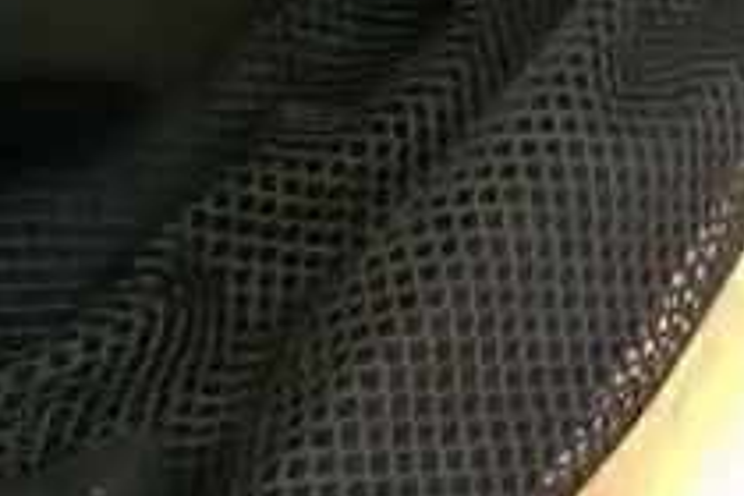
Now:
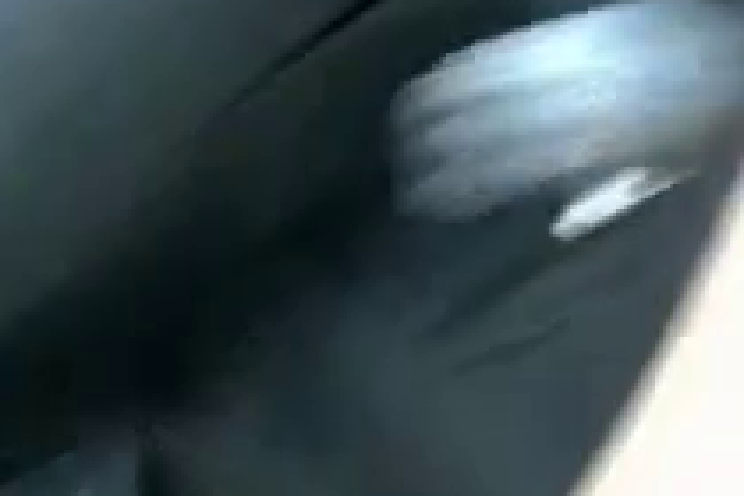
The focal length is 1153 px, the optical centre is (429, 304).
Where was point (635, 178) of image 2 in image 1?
moved
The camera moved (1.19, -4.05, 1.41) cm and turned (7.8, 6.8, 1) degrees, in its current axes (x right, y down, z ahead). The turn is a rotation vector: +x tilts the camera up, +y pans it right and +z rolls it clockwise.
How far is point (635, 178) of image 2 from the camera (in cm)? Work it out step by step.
In image 1: it moved, so can't triangulate
Depth ≈ 9.8 cm
